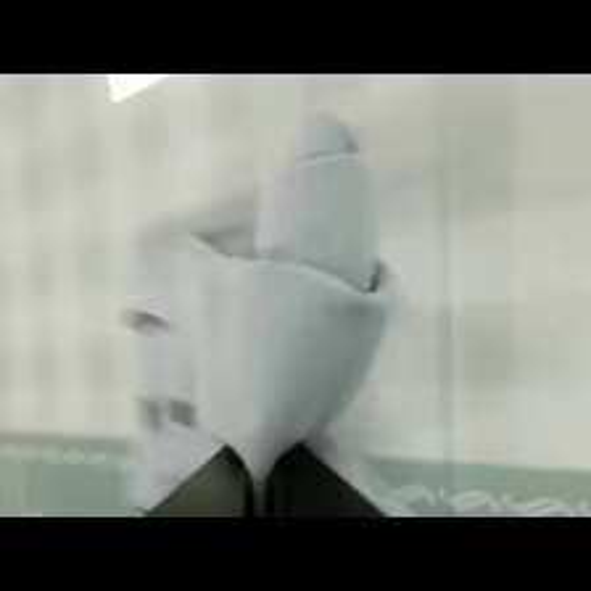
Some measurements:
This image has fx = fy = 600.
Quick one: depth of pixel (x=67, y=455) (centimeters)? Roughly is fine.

54

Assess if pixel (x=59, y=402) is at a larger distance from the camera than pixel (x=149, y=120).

yes

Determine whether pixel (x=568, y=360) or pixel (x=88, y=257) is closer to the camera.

pixel (x=568, y=360)

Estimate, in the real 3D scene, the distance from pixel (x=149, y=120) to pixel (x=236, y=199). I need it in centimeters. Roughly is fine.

11

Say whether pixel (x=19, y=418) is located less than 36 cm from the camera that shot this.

no

